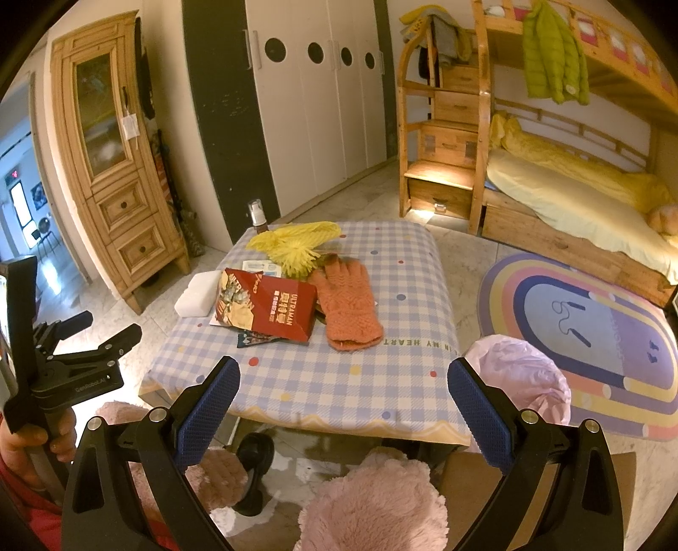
Depth of the surface at (486, 243) from the viewer? Use a full sentence.
=> The depth of the surface at (486, 243) is 125.9 centimeters.
Tell me how far into the scene the surface at (222, 239) sits, measured from the camera. Use a full sentence.
=> From the lens, the surface at (222, 239) is about 135.0 centimeters away.
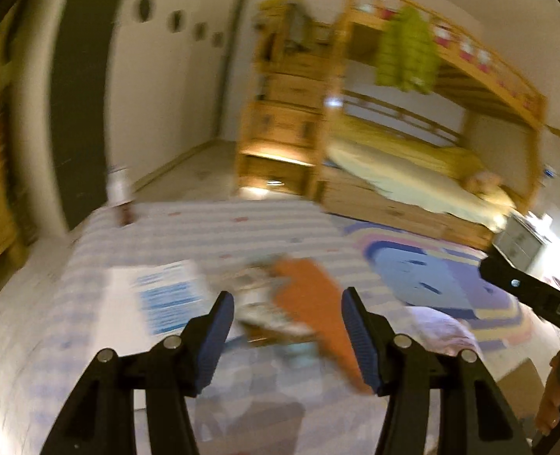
Depth of the surface at (429, 100) from the viewer? Use a full sentence.
=> The depth of the surface at (429, 100) is 211.5 centimeters.
Tell me how far into the scene the surface at (265, 170) sits, measured from the camera. Use a full sentence.
=> From the lens, the surface at (265, 170) is about 148.7 centimeters away.
